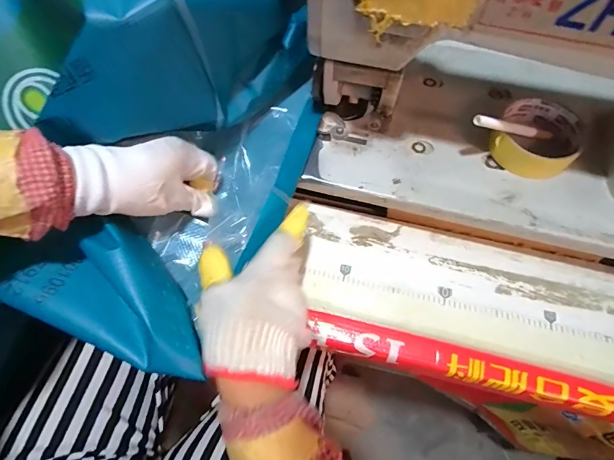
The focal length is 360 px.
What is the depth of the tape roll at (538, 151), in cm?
35.9
